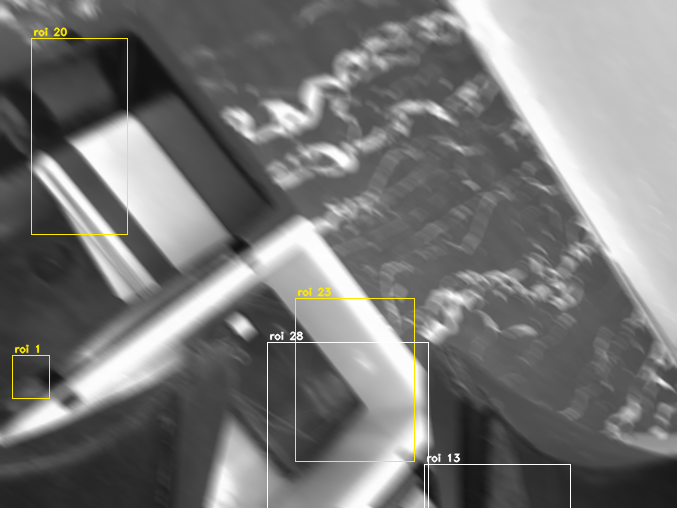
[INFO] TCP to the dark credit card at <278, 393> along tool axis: 59 mm
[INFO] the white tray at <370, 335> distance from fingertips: 105 mm
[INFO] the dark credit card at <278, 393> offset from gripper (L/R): 33 mm left
